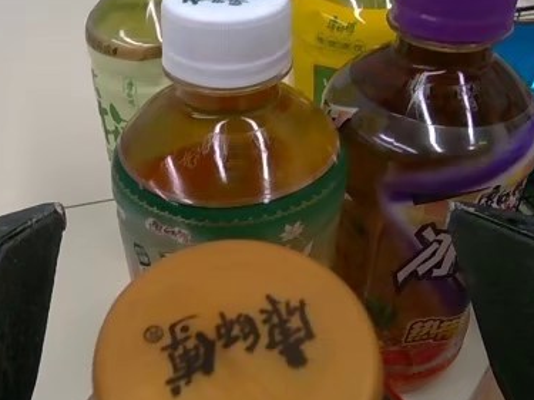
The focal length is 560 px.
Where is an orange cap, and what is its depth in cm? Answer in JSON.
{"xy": [237, 373], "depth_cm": 6.0}
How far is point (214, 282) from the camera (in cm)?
7.0
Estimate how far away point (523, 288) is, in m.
0.078
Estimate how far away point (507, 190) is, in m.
0.148
